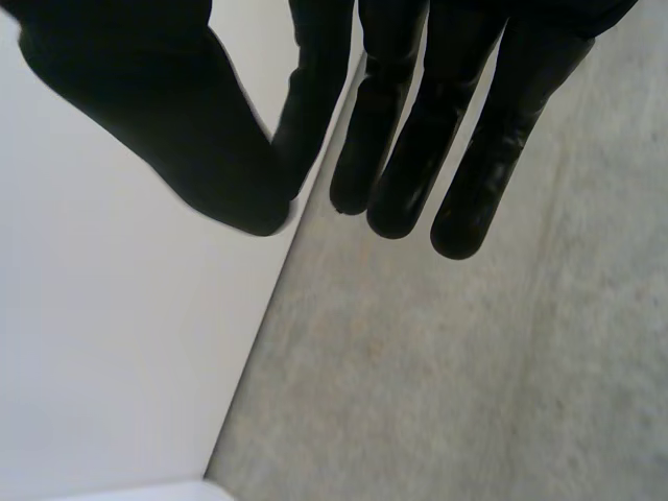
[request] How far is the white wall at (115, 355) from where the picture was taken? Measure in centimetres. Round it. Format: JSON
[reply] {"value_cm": 74}
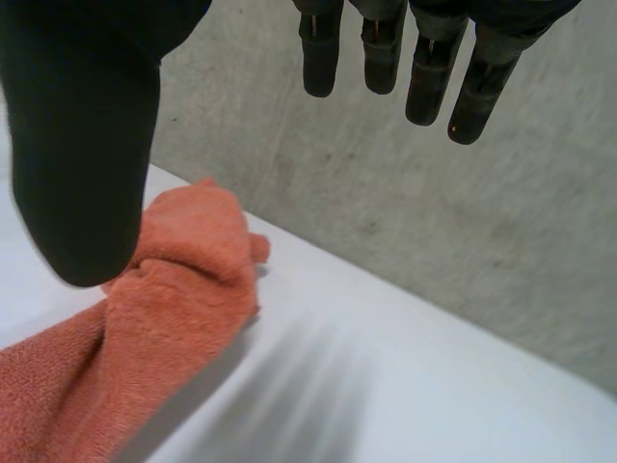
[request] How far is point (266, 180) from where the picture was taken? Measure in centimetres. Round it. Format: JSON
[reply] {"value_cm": 69}
